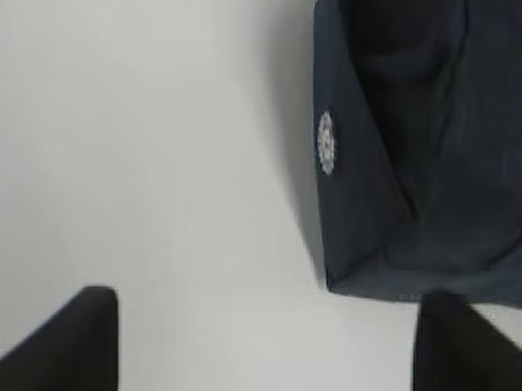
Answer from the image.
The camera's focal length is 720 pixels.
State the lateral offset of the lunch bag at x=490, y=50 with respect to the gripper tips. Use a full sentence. For the fingers to line up with the lunch bag at x=490, y=50, the hand should shift 8.8 cm right.
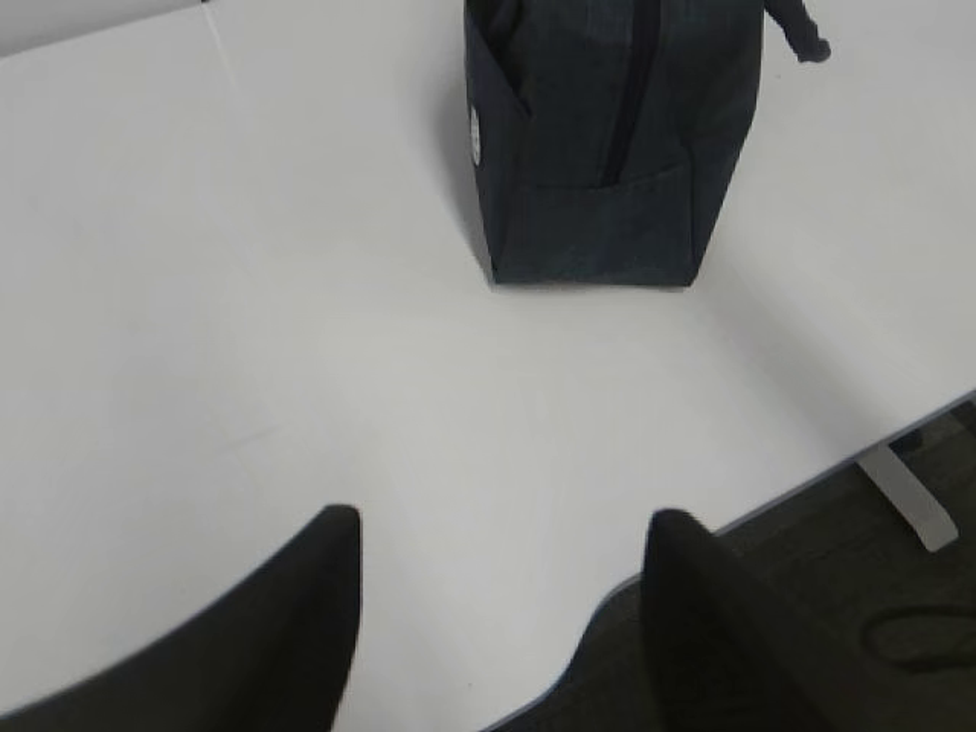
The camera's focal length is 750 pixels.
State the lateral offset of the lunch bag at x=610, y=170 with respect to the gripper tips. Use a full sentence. For the fingers to line up with the lunch bag at x=610, y=170, the hand should shift 6.0 cm right.
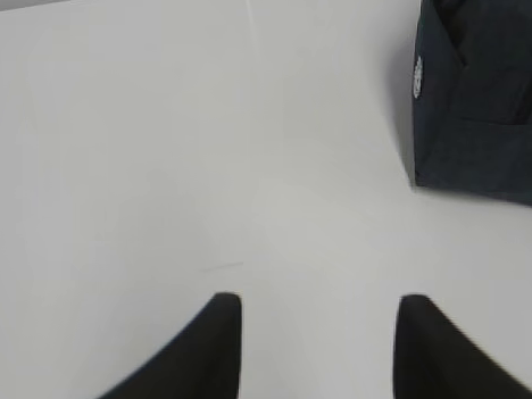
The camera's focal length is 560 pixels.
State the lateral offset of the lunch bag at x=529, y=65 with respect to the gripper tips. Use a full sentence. For the fingers to line up with the lunch bag at x=529, y=65, the hand should shift 14.0 cm right.
